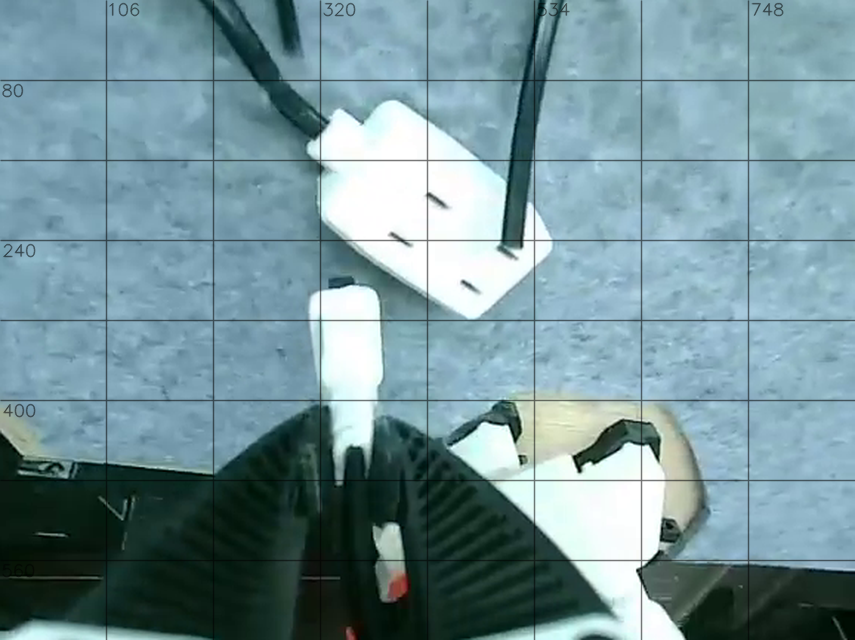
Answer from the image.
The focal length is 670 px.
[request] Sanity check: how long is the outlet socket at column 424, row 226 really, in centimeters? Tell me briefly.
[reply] It's 5.5 centimeters long.
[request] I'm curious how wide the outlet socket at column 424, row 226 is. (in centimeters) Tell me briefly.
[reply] 3.2 centimeters, roughly.
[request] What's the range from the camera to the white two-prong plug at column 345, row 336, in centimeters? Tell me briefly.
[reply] The camera is 13.8 centimeters from the white two-prong plug at column 345, row 336.
